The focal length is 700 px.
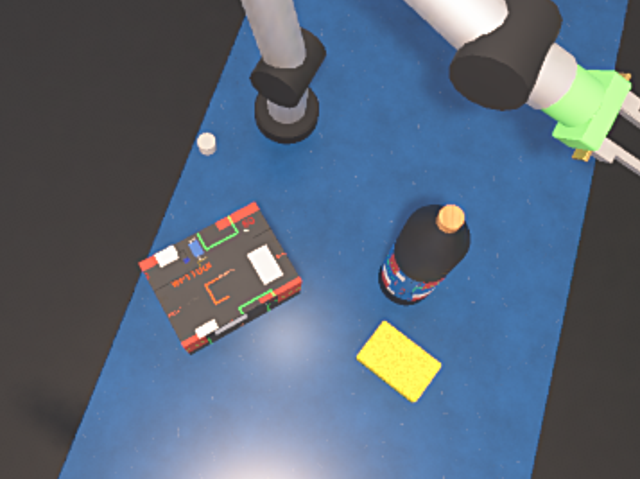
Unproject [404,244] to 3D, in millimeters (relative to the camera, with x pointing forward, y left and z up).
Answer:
(907, -109, -7)

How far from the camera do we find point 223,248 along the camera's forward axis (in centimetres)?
103.5

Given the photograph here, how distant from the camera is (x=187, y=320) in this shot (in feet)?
3.283

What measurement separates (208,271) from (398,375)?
32.6cm

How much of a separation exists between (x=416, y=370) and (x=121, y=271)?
1.158 m

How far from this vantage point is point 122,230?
2.002m

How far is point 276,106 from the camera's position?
3.647ft

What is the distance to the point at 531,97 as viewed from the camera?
71.7 cm

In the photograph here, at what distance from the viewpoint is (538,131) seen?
122.3cm

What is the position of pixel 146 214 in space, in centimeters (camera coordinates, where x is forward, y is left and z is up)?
(202.1, 50.9, 7.3)

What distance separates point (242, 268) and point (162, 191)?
1.092 metres

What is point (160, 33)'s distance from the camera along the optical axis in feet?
7.215

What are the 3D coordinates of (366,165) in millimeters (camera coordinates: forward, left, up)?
(1183, -79, 125)

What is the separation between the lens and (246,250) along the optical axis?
103.7cm

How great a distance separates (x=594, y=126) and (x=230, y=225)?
0.532m

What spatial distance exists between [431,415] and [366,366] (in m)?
0.122

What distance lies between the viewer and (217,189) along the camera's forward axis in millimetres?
1154

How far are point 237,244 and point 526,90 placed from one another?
1.672 feet
